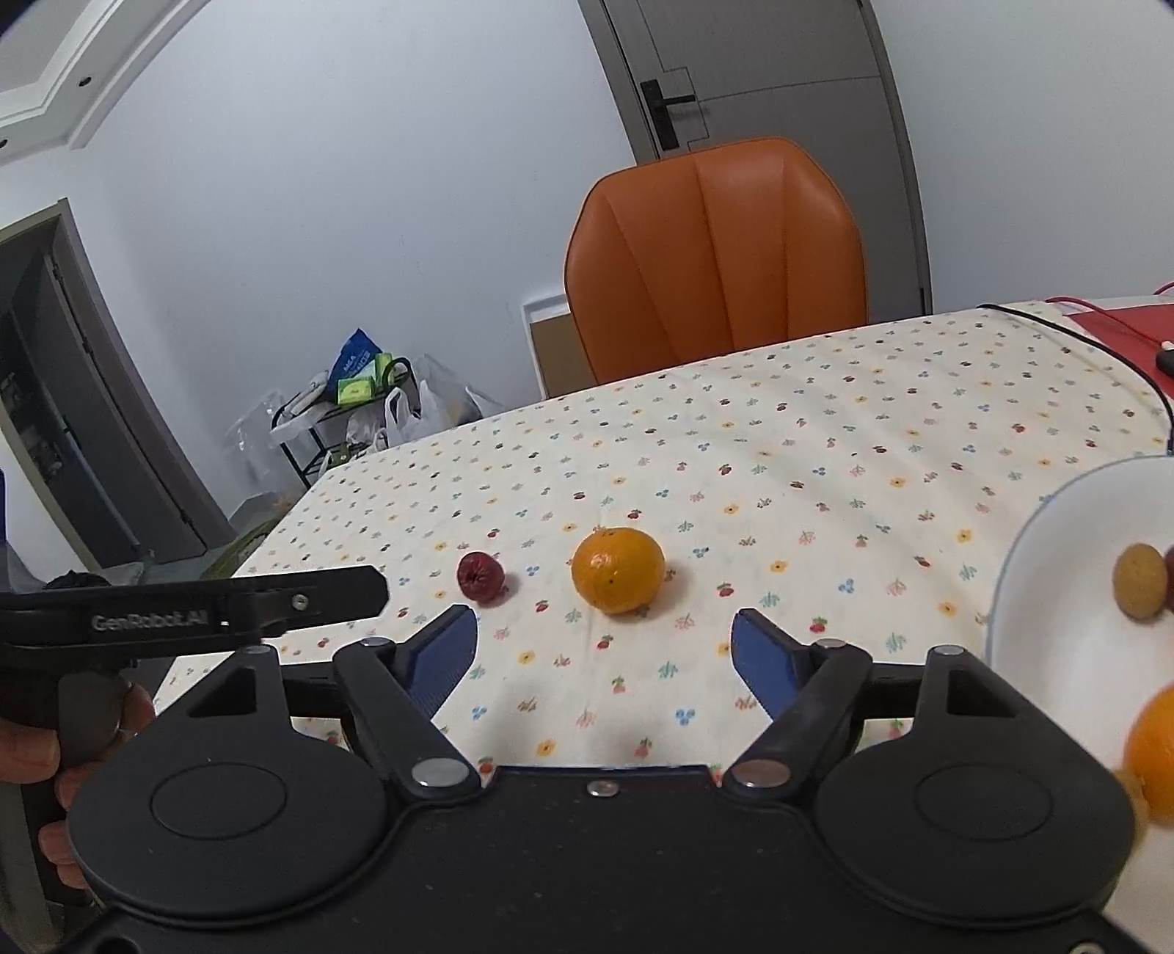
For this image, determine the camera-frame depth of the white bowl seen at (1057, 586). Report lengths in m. 0.141 metres
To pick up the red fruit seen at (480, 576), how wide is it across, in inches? 1.0 inches
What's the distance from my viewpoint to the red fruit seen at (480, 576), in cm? 27.0 centimetres
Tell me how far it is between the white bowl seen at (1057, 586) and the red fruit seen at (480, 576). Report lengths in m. 0.257 metres
